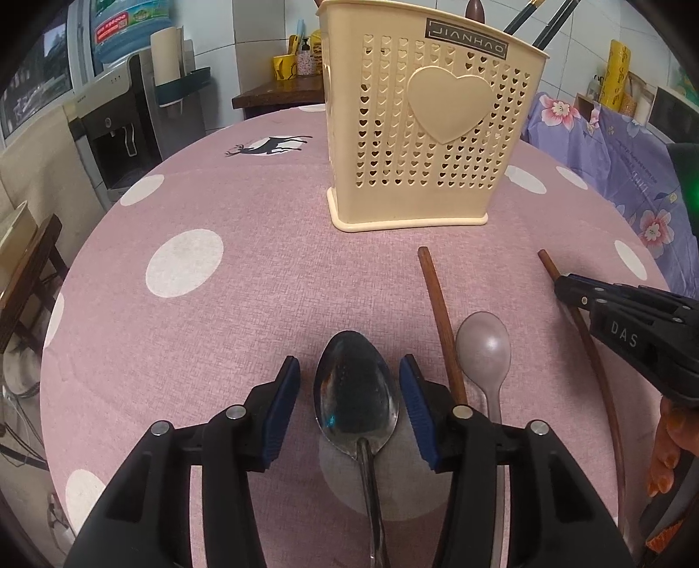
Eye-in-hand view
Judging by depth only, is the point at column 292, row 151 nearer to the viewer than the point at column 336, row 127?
no

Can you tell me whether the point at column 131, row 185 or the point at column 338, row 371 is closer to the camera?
The point at column 338, row 371 is closer to the camera.

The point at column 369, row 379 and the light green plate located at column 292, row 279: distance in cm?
I can't see the light green plate here.

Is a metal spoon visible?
yes

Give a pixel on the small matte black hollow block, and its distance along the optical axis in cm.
The camera can't see the small matte black hollow block from here.

